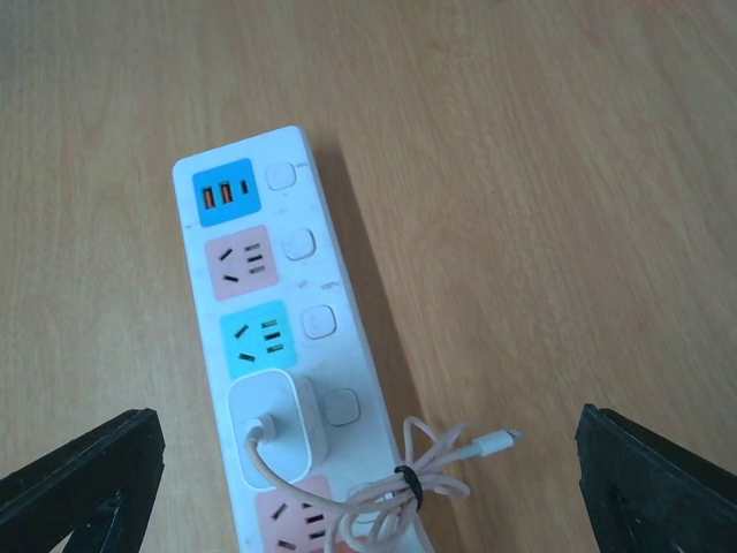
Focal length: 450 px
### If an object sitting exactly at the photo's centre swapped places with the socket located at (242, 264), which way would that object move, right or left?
Left

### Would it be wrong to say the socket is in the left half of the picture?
No

